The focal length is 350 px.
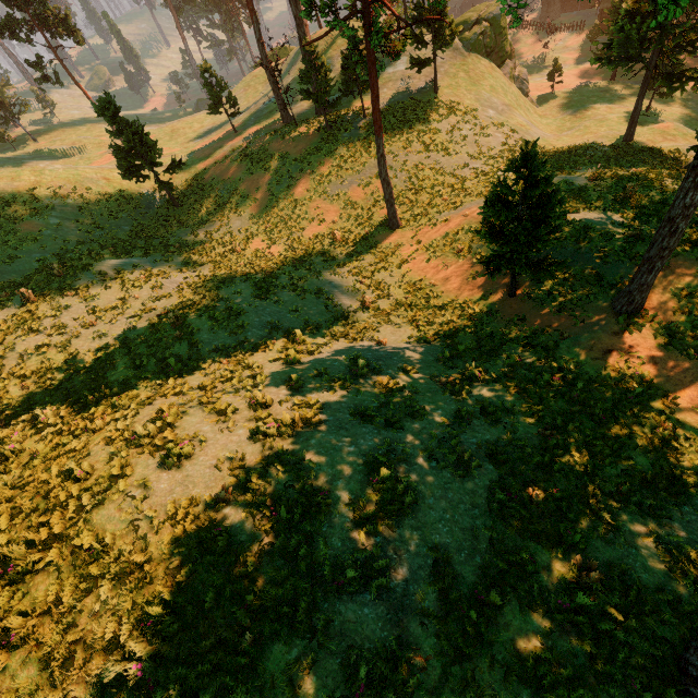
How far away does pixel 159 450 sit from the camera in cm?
794

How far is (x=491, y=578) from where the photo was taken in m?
6.50

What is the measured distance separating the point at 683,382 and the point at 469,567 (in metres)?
8.97

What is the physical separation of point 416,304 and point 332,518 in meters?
12.8

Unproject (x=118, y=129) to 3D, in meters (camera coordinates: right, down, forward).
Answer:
(-17.61, -16.78, 26.64)

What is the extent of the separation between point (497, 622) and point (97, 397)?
12.7 m

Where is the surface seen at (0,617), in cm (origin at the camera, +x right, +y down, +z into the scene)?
(-556, 429, 557)

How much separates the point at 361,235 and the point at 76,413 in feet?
63.8

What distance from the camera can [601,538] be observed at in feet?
24.4

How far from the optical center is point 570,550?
282 inches

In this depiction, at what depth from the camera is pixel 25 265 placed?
2247 cm

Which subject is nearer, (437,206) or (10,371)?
(10,371)

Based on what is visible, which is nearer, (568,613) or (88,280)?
(568,613)

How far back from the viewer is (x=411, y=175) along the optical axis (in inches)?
1045

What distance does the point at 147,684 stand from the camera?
198 inches

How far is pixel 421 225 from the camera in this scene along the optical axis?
23.5m

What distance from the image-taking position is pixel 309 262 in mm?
22219

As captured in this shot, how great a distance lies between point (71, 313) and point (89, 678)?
16.6m

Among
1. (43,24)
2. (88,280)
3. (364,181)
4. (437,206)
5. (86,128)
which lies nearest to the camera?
(88,280)

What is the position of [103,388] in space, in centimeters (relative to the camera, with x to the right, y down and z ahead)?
(-821, 133, 1165)

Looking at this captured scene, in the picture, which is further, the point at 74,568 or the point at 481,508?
the point at 481,508

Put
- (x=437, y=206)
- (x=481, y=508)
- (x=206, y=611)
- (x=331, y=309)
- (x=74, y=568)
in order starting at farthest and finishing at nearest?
(x=437, y=206) → (x=331, y=309) → (x=481, y=508) → (x=74, y=568) → (x=206, y=611)

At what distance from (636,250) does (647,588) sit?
39.5 ft
